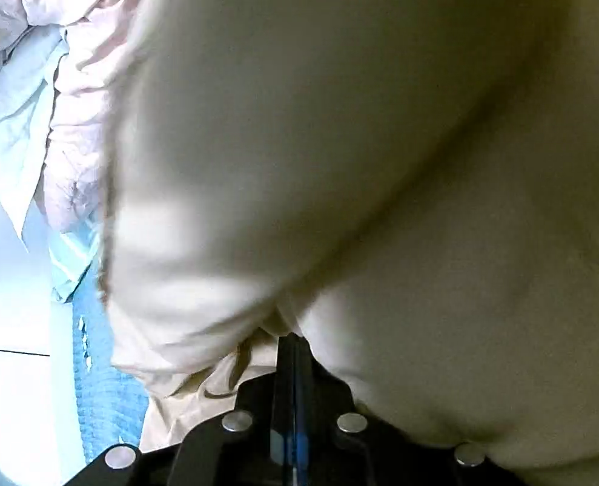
I'd like the distance from the camera to the spot at (137, 0). Answer: approx. 21.3 cm
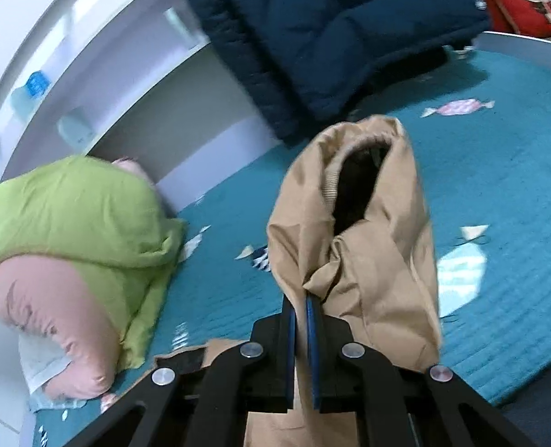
I'd like the distance from the camera to the spot at (515, 210). Answer: approx. 27.1 cm
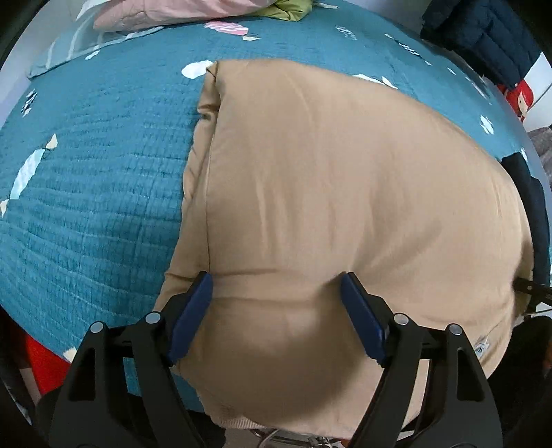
I'd like the distance from the camera to the spot at (249, 54). Answer: approx. 22.4 cm
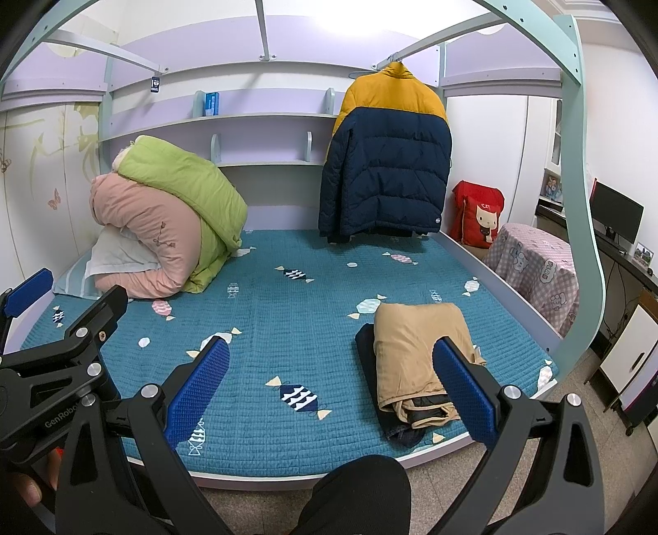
I'd like the distance from the camera to the spot at (279, 480). Answer: approx. 35.8 cm
